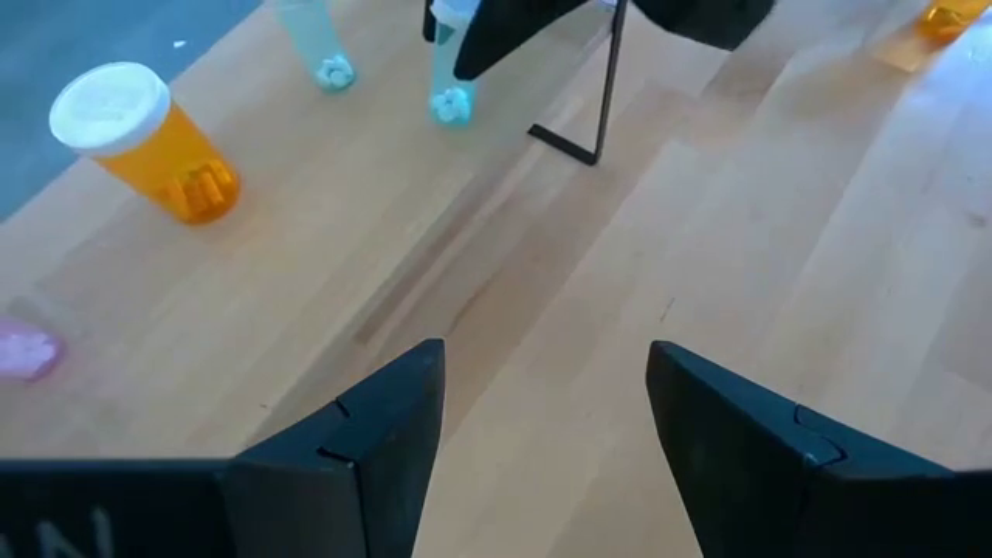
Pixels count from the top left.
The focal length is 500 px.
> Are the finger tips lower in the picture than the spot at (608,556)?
No
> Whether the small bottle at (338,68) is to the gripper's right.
No
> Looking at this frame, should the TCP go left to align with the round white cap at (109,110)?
Yes
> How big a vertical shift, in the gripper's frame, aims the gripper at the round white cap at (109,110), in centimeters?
5.2 cm up
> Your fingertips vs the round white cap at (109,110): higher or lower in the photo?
Lower
